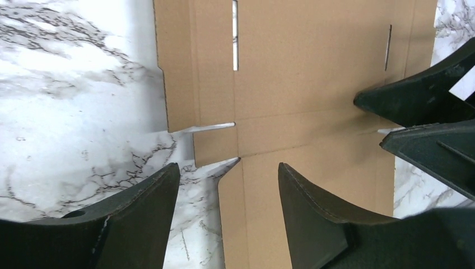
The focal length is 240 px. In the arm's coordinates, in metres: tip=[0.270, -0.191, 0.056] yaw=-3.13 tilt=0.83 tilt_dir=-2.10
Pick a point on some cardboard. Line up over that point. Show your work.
Cardboard: pixel (313, 58)
Spot straight below the gripper: (201, 152)
Offset right in the picture: about 0.111 m
Offset up in the picture: about 0.076 m
Picture right, in the arm's axes = (cos(yaw), sin(yaw)) = (cos(-3.13), sin(-3.13)) = (-1.000, -0.012)
Picture up, in the arm's axes = (-sin(yaw), cos(yaw)) = (0.012, -1.000)
Move = offset right * picture right + offset up * picture up = 0.111 * (-1.000, -0.012) + 0.076 * (0.012, -1.000) = (-0.110, -0.077) m
Goal = tip + move = (0.270, -0.191) + (-0.110, -0.077) = (0.160, -0.268) m
Length of the move = sqrt((-0.110)^2 + (-0.077)^2) = 0.134 m
Lined up before moving (within 0.02 m)? 0.134 >= 0.02, so no
